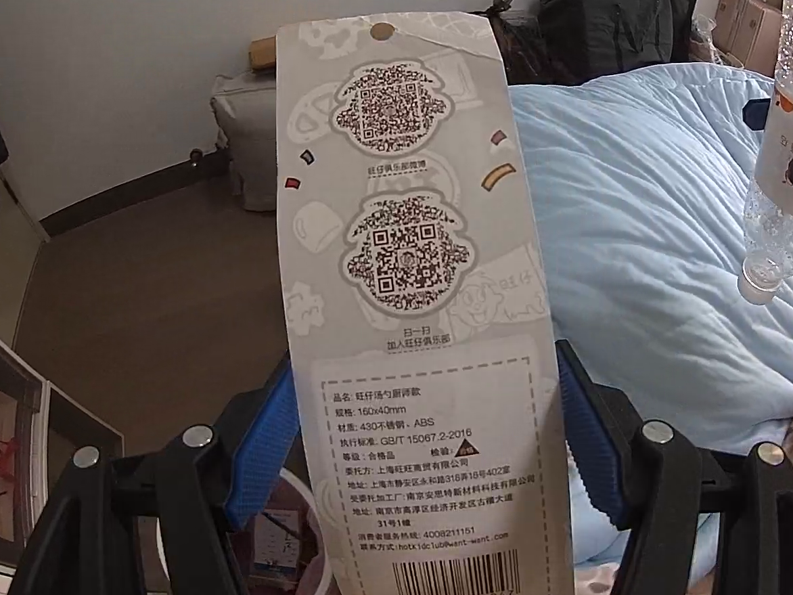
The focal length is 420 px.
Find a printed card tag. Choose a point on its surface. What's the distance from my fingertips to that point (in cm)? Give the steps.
Where the fingertips would meet: at (430, 359), depth ≈ 13.1 cm
Printed card tag: at (417, 311), depth ≈ 10.4 cm
Forward = object depth − fingertip depth = 10.4 − 13.1 = -2.7 cm
Right of the fingertips ≈ -0.3 cm
Down from the fingertips ≈ -1.9 cm
Straight-line distance = √(forward² + right² + down²) = √((-2.7)² + (-0.3)² + (-1.9)²) = 3.3 cm
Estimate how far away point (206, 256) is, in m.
1.05
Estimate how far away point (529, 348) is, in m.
0.10
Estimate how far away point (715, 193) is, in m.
0.42
